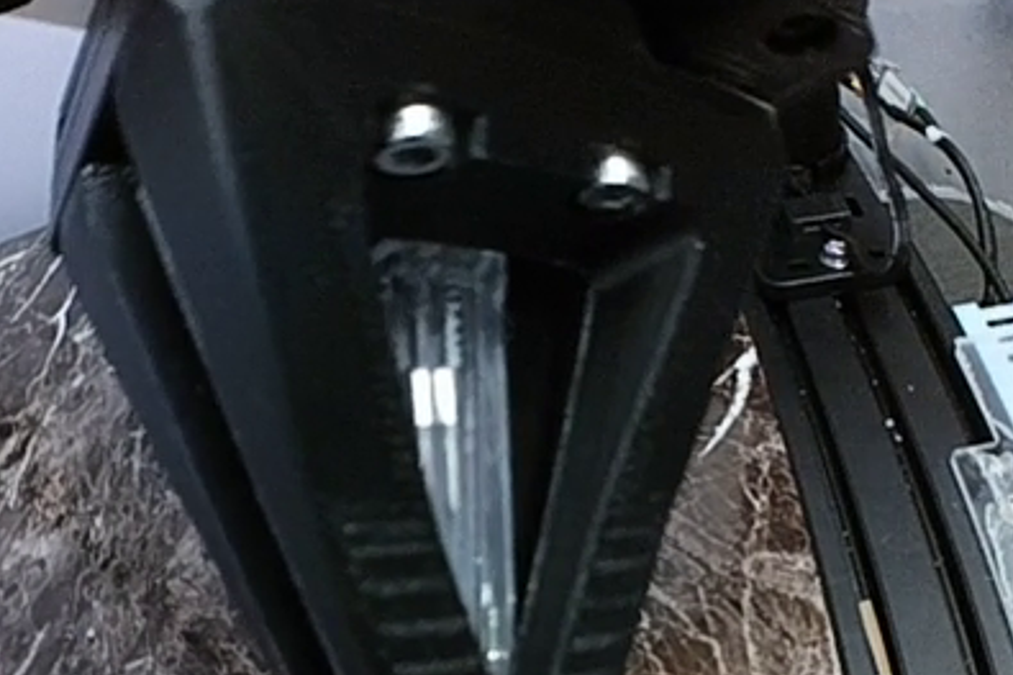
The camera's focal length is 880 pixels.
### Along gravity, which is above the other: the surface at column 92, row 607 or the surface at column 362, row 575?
The surface at column 362, row 575

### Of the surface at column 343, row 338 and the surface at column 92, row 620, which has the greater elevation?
The surface at column 343, row 338

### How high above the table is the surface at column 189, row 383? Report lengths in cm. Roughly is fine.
21 cm

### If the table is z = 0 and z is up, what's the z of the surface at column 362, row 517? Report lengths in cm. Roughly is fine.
21 cm

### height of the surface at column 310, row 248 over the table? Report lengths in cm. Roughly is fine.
23 cm

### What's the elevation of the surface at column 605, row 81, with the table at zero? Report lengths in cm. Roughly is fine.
22 cm

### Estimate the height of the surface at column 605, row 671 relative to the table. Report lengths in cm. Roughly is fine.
18 cm

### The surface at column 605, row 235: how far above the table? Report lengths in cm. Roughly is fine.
21 cm

